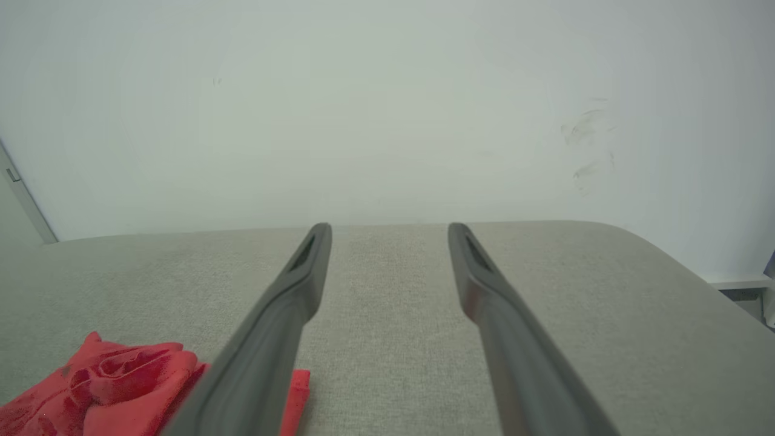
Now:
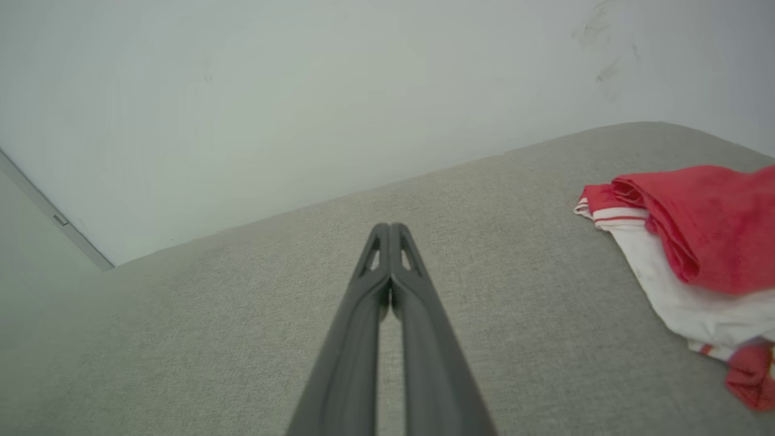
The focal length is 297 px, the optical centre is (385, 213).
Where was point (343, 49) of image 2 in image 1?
[356, 90]
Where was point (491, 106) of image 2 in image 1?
[478, 175]
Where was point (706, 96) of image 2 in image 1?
[664, 211]
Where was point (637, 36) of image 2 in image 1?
[615, 146]
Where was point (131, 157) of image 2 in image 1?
[112, 133]
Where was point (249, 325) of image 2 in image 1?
[198, 350]
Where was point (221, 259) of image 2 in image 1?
[181, 266]
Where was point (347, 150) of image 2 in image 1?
[336, 181]
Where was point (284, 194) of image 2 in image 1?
[261, 208]
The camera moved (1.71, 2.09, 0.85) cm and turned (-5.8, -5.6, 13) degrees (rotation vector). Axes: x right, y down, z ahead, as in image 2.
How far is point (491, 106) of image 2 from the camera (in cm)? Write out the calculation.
Same point in image 1: (478, 175)
Lens distortion: small
With the camera's turn undone = (478, 175) rotated by (5.8, 5.6, -13) degrees = (498, 118)
Disparity in y = 118 - 106 = 12 px
Pixels from centre = 118 - 213 = -95 px
Depth = (focal length * move down - pixels from centre * move ahead) / disparity = (297 * 2.09 - (-95) * 0.85) / 12 = (620.73 - (-80.75)) / 12 = 701.48 / 12 = 58.5 cm
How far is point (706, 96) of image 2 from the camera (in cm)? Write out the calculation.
Same point in image 1: (664, 211)
Lens distortion: too large to triangulate
Depth: about 54.4 cm
